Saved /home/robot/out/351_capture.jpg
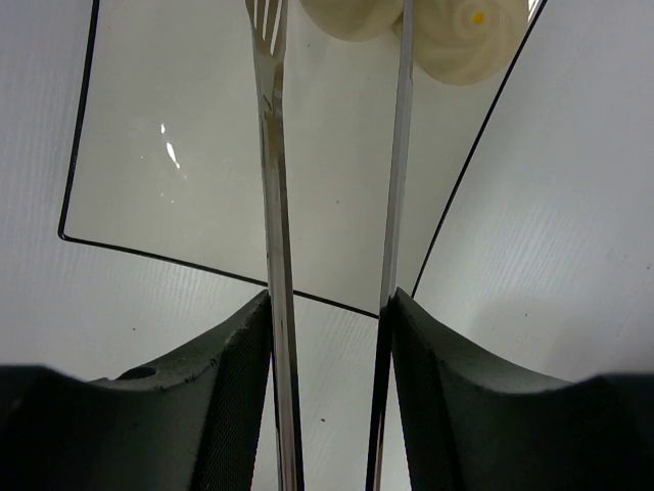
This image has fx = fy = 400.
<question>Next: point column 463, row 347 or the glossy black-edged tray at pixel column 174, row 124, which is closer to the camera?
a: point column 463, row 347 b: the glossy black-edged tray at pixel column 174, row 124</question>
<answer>a</answer>
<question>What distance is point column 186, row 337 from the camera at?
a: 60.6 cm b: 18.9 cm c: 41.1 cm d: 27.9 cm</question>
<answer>d</answer>
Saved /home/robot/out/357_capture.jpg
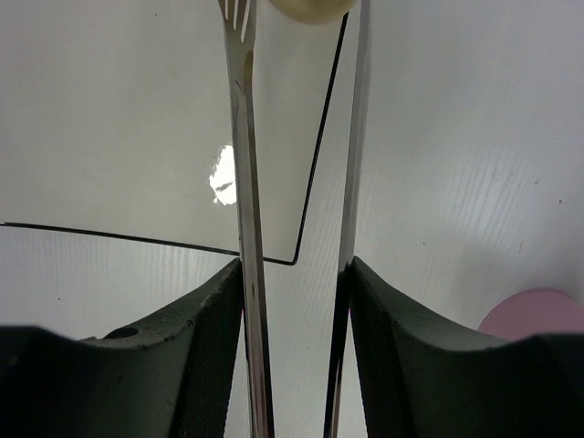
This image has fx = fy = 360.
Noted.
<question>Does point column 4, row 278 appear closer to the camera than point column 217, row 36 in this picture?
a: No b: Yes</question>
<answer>a</answer>
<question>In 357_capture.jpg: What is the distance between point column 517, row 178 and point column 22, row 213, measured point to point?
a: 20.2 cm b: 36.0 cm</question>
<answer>b</answer>
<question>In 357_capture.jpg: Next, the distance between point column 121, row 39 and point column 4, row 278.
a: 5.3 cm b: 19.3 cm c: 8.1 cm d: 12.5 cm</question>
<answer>b</answer>
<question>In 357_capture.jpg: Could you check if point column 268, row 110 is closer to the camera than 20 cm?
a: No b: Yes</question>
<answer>a</answer>
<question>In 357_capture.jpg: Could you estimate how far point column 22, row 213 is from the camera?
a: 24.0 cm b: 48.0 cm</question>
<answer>a</answer>
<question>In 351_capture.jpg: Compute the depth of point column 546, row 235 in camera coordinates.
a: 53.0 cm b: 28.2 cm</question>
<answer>b</answer>
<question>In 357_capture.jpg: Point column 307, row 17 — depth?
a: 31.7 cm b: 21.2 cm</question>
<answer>b</answer>
